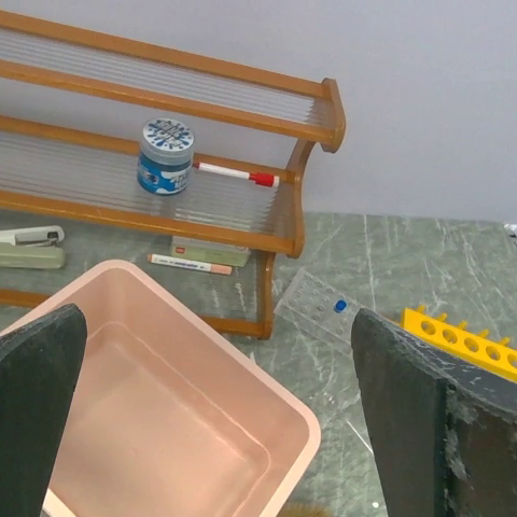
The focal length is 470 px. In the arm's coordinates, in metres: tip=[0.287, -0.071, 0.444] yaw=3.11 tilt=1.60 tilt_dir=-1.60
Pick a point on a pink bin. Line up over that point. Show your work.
Pink bin: at (191, 436)
Where the gripper would land: below the image
Gap right in the image ≈ 0.055 m
Gap up in the image ≈ 0.117 m
Image right, in the arm's axes = (cos(yaw), sin(yaw)) = (cos(3.11), sin(3.11)) = (-1.000, 0.032)
Image up, in the arm's axes = (-sin(yaw), cos(yaw)) = (-0.032, -1.000)
Move = gap right × image right + gap up × image up = 0.055 × (-1.000, 0.032) + 0.117 × (-0.032, -1.000) = (-0.059, -0.115) m
Target = tip + move = (0.287, -0.071) + (-0.059, -0.115) = (0.228, -0.186) m
Distance to move = √((-0.059)² + (-0.115)²) = 0.129 m
Lined up to begin with (within 0.02 m)? 0.129 ≥ 0.02, so no
